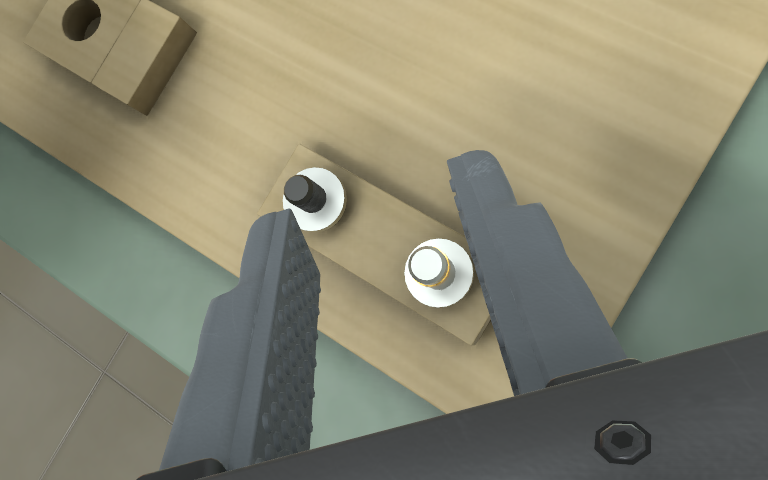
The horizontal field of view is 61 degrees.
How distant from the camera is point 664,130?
22.0 centimetres

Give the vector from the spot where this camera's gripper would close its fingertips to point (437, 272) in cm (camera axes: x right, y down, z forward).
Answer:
(1.6, 1.4, 3.3)

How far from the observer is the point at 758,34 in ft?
0.714

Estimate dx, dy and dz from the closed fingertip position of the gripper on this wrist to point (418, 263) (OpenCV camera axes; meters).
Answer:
(0.011, 0.012, 0.035)

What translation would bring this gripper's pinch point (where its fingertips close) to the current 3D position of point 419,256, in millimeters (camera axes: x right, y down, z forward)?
(11, 10, 35)

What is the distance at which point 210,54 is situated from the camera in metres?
0.265

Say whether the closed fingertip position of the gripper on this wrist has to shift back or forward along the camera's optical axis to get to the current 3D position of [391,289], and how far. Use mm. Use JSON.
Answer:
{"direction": "forward", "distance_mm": 68}

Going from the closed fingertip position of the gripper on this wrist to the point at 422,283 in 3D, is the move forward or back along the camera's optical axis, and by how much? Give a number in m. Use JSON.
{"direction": "forward", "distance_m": 0.035}

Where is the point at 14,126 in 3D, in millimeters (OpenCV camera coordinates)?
(-159, -49, 282)

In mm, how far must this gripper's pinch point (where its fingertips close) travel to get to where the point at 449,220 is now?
83

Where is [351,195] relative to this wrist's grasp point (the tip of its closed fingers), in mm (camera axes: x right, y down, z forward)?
(-11, -11, 77)

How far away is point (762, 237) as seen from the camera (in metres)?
0.216

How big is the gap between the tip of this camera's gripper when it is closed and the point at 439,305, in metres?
0.063

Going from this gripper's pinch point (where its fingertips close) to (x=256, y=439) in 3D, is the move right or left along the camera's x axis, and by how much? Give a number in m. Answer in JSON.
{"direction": "left", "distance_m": 0.017}

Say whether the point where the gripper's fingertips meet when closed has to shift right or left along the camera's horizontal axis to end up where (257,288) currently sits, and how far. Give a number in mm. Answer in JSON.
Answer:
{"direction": "left", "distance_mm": 23}

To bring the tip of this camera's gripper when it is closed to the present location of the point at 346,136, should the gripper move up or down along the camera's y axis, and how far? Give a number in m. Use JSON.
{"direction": "up", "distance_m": 0.034}

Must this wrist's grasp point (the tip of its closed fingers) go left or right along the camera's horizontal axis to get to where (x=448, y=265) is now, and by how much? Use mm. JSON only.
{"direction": "right", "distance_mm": 20}

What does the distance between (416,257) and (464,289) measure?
0.087 feet
